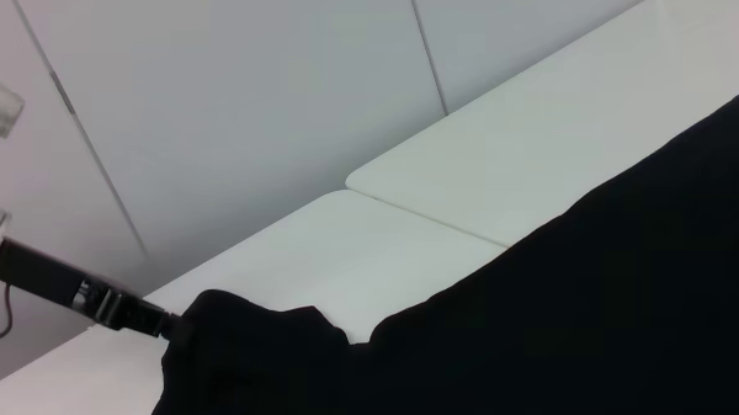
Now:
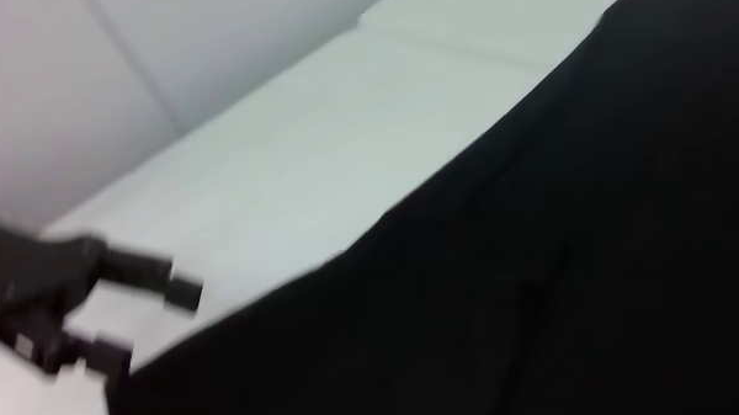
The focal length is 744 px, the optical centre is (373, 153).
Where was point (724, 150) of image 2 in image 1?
[687, 359]
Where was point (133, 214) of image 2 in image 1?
[99, 368]
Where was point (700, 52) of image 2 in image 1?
[664, 254]
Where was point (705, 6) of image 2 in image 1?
[669, 208]
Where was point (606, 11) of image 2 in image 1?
[578, 202]
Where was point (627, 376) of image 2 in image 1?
out of view
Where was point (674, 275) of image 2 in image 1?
out of view
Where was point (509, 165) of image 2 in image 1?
[481, 352]
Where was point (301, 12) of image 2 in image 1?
[288, 172]
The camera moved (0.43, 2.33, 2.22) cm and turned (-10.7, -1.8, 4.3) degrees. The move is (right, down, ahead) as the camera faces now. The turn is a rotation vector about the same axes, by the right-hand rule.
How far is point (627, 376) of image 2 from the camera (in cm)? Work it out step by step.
Match in image 1: out of view, so can't triangulate
Depth by eye ≈ 32.4 cm
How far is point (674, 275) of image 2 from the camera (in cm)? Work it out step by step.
Match in image 1: out of view, so can't triangulate
Depth by eye ≈ 35.8 cm
